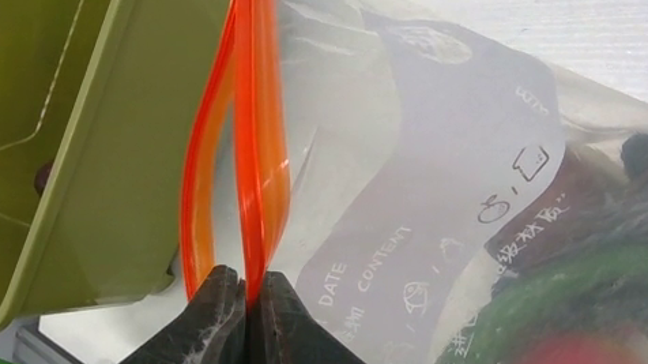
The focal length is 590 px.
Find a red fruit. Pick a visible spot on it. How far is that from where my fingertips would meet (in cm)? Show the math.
Where the fingertips would meet: at (248, 279), depth ~ 14.9 cm
Red fruit: at (569, 356), depth ~ 30.1 cm
Ahead = object depth - fingertip depth = 30.1 - 14.9 = 15.2 cm
Right of the fingertips ~ 16.3 cm
Down from the fingertips ~ 5.8 cm
Straight-line distance = sqrt(ahead**2 + right**2 + down**2) = sqrt(15.2**2 + 16.3**2 + 5.8**2) = 23.0 cm
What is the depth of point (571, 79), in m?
0.324
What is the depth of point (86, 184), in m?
0.443
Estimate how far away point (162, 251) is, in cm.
54.3
